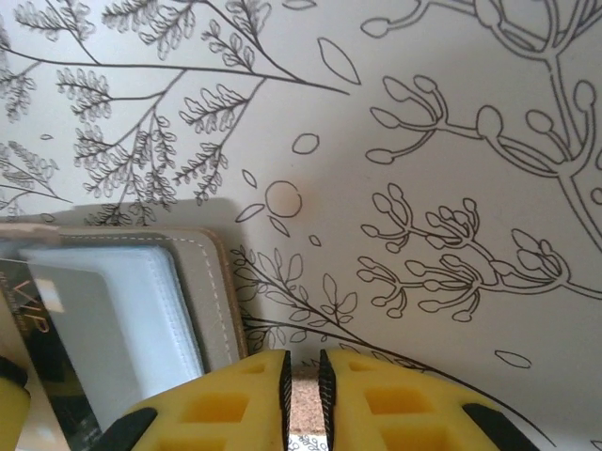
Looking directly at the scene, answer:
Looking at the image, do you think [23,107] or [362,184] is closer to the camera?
[362,184]

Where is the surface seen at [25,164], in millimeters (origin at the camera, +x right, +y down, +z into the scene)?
(-88, -19, 115)

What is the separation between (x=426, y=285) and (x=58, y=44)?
109mm

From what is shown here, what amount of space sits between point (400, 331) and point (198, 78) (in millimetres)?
73

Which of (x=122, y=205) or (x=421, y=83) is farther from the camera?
(x=122, y=205)

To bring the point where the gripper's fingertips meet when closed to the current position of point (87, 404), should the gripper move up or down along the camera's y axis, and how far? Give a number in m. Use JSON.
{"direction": "down", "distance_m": 0.026}

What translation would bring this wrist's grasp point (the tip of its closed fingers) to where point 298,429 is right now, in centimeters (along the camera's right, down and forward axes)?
(-0.3, 2.3, 1.1)

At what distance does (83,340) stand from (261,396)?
0.08 meters

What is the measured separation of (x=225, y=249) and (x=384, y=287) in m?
0.04

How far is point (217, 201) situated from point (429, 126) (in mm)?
52

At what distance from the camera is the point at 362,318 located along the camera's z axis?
8.6cm

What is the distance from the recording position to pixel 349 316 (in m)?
0.09

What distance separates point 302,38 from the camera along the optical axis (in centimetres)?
7.1

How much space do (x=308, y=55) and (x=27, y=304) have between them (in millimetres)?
117

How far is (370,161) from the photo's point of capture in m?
0.07

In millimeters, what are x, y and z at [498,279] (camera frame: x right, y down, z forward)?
(38, 11, 71)

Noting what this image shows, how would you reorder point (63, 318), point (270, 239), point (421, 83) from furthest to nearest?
point (63, 318), point (270, 239), point (421, 83)

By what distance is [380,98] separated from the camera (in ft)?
0.23

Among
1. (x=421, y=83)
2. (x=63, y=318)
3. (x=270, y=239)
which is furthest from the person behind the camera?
(x=63, y=318)

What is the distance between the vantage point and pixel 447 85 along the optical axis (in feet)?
0.21

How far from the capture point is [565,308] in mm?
68

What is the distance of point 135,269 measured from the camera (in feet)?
0.30

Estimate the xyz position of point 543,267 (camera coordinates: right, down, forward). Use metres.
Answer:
(0.044, 0.008, 0.067)

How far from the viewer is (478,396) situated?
6.5 centimetres

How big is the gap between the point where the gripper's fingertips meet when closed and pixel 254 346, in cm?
1.7

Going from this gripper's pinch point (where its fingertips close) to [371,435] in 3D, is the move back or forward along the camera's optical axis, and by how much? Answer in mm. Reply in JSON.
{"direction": "back", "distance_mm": 39}

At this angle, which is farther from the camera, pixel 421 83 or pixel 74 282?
pixel 74 282
